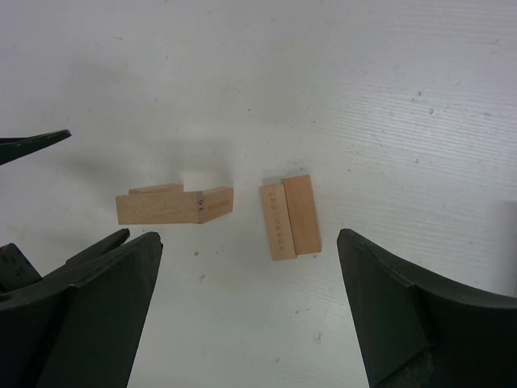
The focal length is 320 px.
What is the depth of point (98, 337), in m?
0.092
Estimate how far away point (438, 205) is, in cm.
28.5
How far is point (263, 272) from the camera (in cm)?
33.4
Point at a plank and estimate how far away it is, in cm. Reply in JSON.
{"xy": [271, 194], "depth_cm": 30.9}
